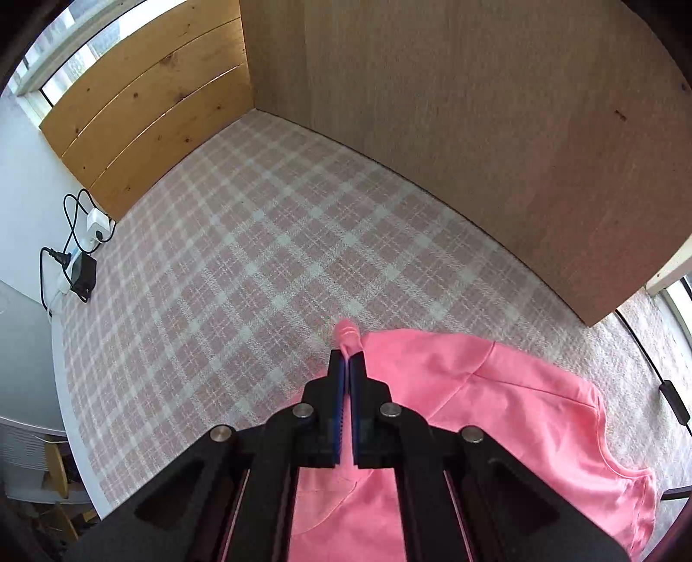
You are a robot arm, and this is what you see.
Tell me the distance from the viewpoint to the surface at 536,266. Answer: Around 196 millimeters
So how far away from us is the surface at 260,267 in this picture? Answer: Around 233 millimeters
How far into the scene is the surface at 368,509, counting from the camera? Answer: Around 136 millimeters
